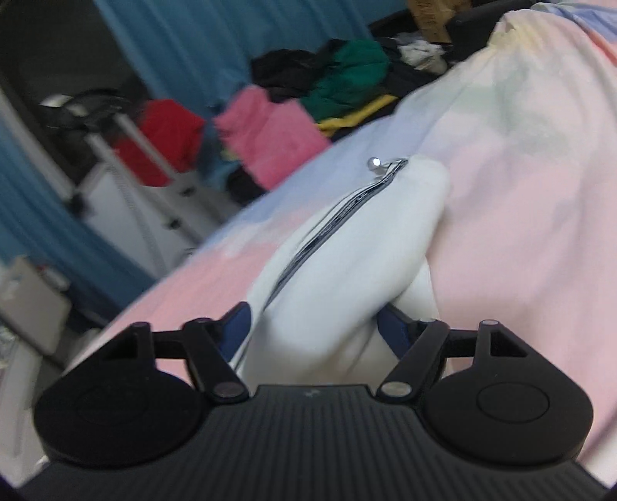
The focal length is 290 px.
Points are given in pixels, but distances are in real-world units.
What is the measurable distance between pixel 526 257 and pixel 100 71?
1.821 meters

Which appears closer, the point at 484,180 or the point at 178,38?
the point at 484,180

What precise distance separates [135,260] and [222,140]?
1054 mm

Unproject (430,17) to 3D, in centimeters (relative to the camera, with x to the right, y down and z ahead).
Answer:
(51.0, -99.9, 87.9)

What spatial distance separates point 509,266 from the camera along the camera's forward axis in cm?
15.3

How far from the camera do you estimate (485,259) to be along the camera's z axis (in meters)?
0.165

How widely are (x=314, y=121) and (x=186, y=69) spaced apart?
75.1 cm

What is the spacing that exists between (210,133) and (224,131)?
94 millimetres

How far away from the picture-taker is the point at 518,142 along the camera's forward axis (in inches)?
8.20

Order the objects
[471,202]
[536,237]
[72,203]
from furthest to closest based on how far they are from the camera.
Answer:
[72,203]
[471,202]
[536,237]

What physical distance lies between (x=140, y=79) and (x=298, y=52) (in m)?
0.782

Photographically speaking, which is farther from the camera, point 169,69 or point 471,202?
point 169,69

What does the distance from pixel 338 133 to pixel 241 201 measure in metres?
0.387

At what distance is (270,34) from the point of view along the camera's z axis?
43.23 inches

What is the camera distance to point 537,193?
0.170 meters

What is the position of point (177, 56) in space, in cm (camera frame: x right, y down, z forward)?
(-63.8, -88.6, 101.6)

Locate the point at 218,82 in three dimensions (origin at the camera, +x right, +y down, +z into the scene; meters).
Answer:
(-0.450, -0.772, 1.150)

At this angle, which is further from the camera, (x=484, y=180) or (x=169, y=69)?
(x=169, y=69)

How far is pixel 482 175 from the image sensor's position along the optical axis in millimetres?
210

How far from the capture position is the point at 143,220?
147.2 centimetres

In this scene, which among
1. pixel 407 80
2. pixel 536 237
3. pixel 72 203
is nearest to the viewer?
pixel 536 237

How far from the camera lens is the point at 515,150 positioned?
0.205 metres

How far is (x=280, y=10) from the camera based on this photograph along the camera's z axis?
3.391 feet
